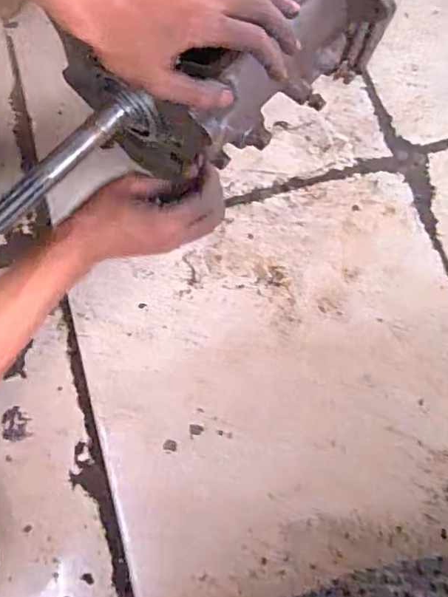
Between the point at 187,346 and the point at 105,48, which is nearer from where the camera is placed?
the point at 105,48

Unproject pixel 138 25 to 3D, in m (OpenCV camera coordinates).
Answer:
(-0.057, -0.183, 0.335)

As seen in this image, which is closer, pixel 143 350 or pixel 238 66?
pixel 238 66

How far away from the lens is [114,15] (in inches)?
13.10

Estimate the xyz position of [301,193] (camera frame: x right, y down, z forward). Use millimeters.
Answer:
(85, -122, 600)

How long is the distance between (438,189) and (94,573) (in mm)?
526

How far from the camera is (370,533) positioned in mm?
551

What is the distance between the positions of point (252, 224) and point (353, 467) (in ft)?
0.86

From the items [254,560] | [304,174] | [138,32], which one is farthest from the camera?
[304,174]

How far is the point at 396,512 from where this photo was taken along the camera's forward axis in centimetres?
55.5

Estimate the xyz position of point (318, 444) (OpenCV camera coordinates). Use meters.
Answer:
(0.090, 0.137, 0.559)

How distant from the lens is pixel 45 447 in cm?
54.1

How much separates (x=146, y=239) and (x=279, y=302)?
7.93 inches

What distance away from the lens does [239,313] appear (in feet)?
1.87

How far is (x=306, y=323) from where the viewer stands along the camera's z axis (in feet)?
1.89

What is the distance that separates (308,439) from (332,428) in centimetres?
2.6

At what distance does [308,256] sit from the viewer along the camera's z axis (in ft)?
1.93

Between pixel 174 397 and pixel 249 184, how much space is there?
24.3 cm

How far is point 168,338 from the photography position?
1.841ft

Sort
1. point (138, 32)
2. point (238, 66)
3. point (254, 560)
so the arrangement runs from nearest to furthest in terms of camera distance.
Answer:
1. point (138, 32)
2. point (238, 66)
3. point (254, 560)

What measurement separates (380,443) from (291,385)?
0.10m

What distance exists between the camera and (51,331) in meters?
0.56

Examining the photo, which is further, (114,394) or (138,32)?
(114,394)
